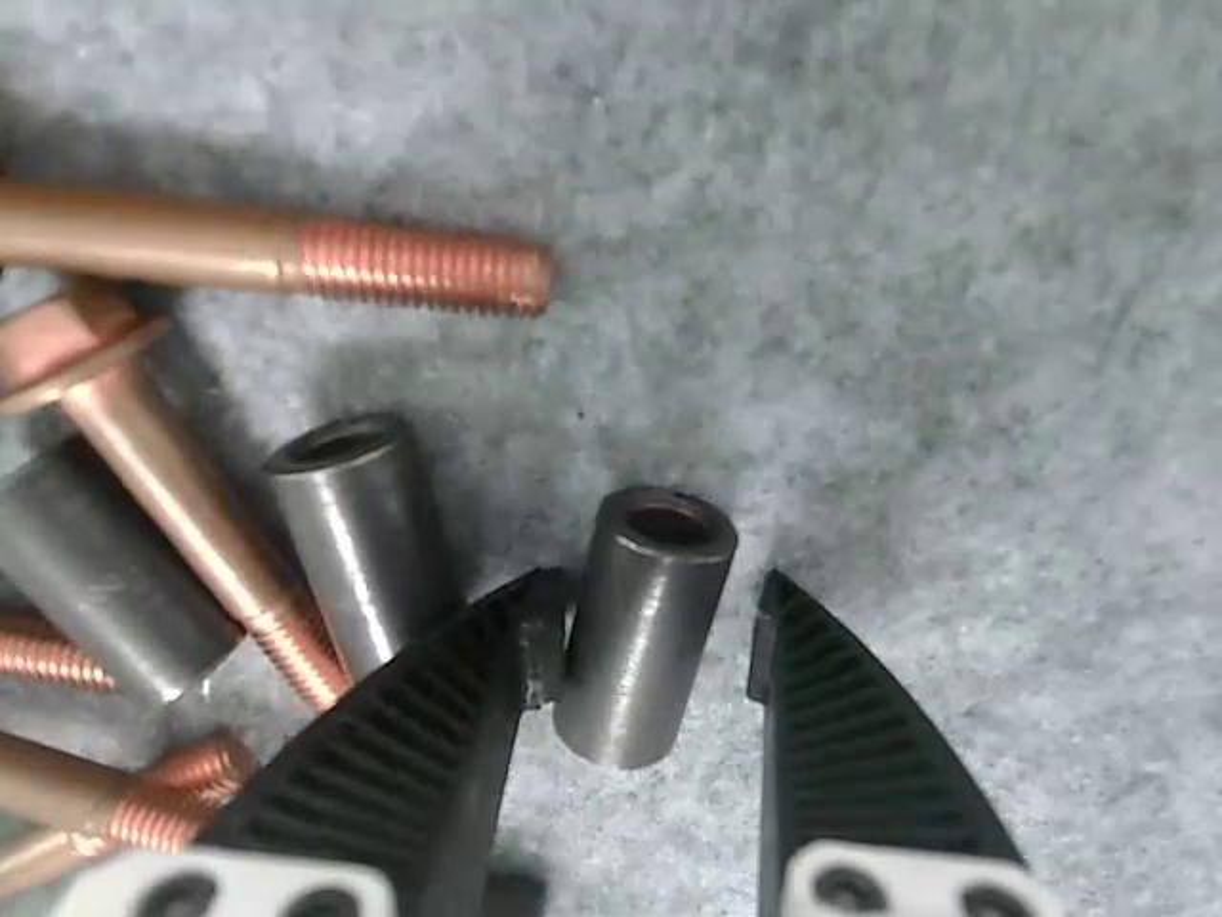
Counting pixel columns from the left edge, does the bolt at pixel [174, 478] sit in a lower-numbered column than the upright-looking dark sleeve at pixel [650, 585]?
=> Yes.
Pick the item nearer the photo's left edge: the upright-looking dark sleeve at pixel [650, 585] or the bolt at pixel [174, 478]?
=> The bolt.
